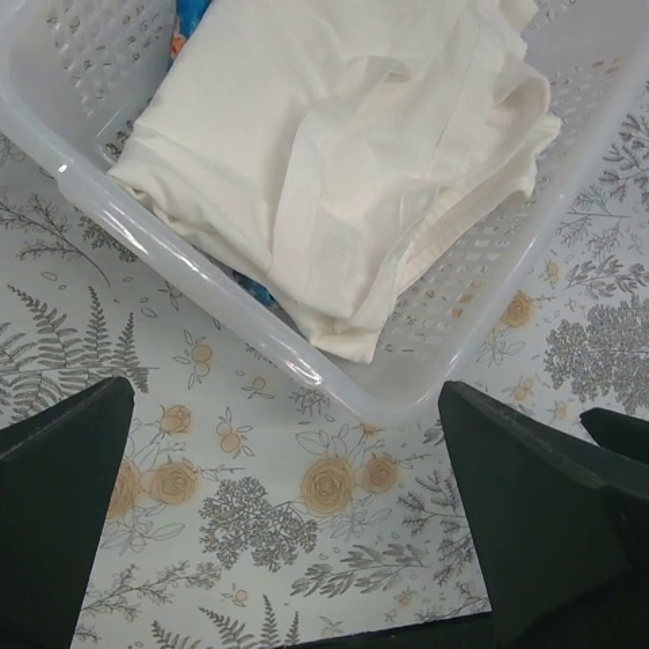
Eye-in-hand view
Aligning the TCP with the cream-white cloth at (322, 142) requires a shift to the right.
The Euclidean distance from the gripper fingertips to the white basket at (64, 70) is 0.201 m.
